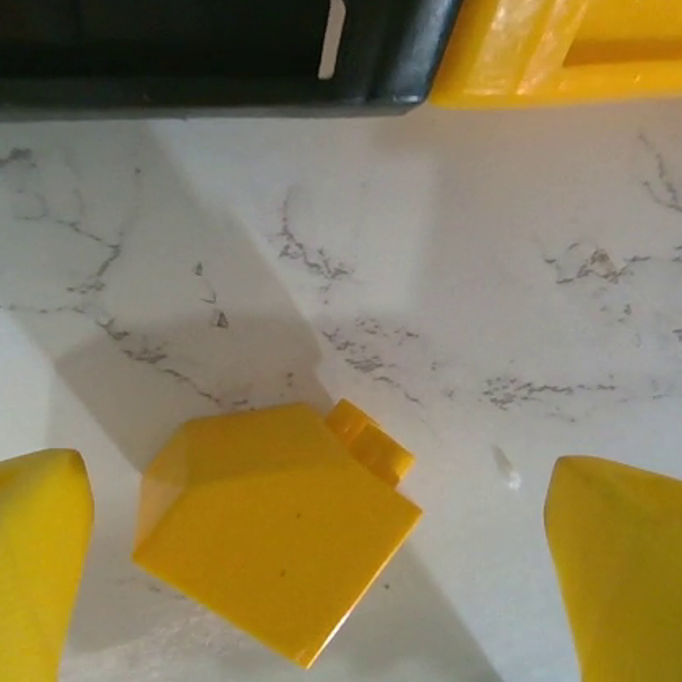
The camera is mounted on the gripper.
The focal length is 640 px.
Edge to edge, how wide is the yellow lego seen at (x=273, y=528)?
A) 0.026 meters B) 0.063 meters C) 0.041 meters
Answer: C) 0.041 meters
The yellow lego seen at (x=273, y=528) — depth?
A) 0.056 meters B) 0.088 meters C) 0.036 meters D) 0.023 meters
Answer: B) 0.088 meters
